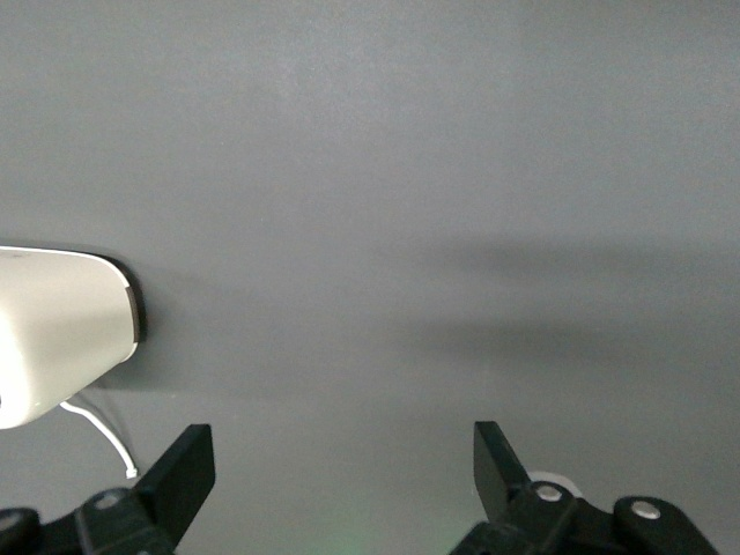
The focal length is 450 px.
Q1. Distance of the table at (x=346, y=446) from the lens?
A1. About 54.9cm.

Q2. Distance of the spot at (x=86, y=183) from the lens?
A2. About 48.6cm.

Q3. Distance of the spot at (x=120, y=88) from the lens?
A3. About 45.1cm.

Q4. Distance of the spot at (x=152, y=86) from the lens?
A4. About 44.6cm.

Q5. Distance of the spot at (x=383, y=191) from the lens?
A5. About 44.9cm.

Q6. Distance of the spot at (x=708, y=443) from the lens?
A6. About 48.7cm.

